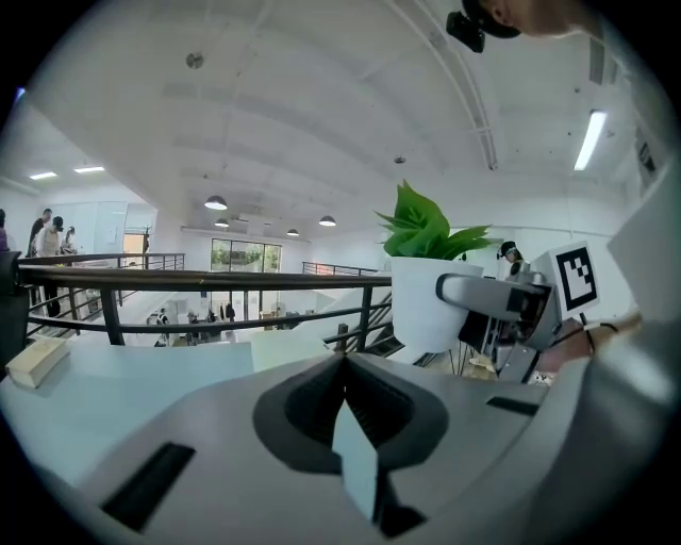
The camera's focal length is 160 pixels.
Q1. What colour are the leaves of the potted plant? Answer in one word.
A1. Green

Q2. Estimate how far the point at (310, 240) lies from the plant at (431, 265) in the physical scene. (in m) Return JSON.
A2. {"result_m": 7.4}

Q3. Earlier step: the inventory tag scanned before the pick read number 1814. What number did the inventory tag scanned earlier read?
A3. 1814

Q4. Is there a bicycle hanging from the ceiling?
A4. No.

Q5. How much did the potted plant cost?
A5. Can't tell from the photo.

